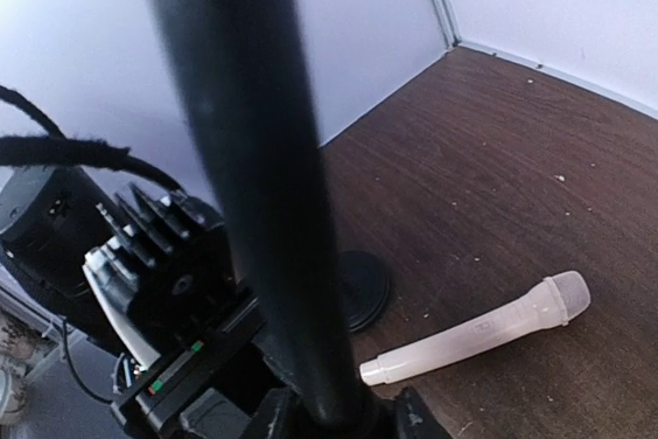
> Say how far the tool tip is from the cream microphone. I need it in cm. No need to be exact. Number only.
29
